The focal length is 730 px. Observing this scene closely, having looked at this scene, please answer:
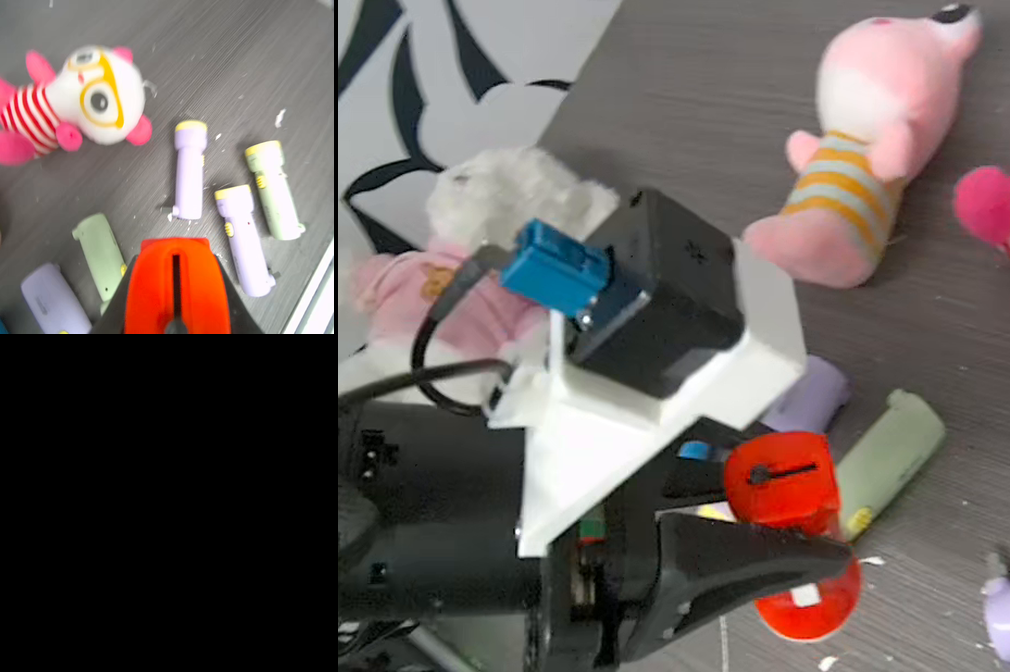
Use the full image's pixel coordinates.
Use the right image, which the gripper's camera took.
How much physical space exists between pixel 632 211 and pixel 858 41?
0.35m

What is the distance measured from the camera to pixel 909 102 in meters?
0.43

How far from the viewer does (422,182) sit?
0.81 metres

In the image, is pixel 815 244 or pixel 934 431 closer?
pixel 934 431

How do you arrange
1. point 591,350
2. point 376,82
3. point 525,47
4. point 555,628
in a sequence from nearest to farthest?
point 591,350 → point 555,628 → point 376,82 → point 525,47

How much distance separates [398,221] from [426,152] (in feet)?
0.22

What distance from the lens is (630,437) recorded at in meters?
0.17

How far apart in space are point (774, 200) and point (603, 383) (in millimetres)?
435

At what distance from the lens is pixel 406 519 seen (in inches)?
8.15

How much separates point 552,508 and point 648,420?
4.6cm

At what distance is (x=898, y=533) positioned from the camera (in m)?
0.41

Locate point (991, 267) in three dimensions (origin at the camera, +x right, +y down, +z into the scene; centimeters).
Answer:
(20.1, -4.3, 43.9)

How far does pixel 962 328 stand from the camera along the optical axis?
0.43 m

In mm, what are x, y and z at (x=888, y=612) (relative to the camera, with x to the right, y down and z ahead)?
(119, 147, 392)

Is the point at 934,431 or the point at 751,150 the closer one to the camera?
the point at 934,431

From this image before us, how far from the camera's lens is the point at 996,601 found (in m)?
0.33

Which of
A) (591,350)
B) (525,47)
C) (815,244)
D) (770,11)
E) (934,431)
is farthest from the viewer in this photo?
(525,47)

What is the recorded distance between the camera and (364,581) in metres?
0.20

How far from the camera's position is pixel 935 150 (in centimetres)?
50.7

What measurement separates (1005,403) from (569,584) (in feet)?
0.97

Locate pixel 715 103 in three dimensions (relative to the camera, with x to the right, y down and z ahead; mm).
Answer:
(42, -187, 672)

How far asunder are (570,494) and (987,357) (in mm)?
308

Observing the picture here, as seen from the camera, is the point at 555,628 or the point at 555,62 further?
the point at 555,62
